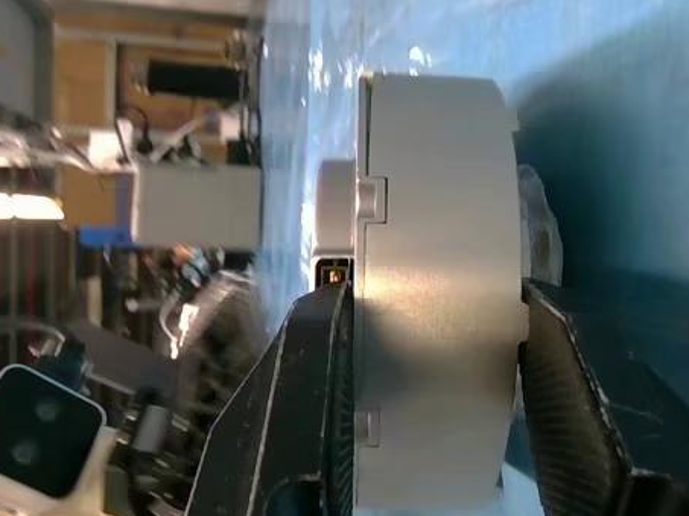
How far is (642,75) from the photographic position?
0.100 metres

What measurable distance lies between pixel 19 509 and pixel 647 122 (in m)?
0.223

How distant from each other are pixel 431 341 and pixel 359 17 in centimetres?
26.0

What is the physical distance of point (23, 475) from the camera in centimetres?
21.8

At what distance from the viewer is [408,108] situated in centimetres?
10.1

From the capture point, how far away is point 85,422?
0.787 feet

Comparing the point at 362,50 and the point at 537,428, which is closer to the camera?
the point at 537,428

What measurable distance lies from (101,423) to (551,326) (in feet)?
0.698

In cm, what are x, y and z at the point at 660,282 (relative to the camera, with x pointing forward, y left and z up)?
(9.5, -5.1, -0.4)

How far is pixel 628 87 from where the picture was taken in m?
0.103

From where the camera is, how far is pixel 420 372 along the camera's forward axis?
90 mm

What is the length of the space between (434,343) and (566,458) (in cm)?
2.5

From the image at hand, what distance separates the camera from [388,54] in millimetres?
257

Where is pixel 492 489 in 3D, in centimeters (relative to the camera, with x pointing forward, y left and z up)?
(10.1, -2.5, -3.9)

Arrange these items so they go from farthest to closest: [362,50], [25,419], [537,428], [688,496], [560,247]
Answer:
[362,50] > [25,419] > [560,247] > [537,428] > [688,496]

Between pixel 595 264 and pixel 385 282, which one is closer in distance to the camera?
pixel 385 282

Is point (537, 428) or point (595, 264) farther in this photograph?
point (595, 264)

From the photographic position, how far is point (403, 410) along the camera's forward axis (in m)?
0.092

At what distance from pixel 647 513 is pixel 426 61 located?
177mm

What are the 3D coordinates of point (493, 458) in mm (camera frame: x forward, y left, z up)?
(97, -24, -33)

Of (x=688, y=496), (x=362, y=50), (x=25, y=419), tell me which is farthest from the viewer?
(x=362, y=50)

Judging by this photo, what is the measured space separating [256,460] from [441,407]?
3.7 centimetres

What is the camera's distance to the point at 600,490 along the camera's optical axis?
63 mm
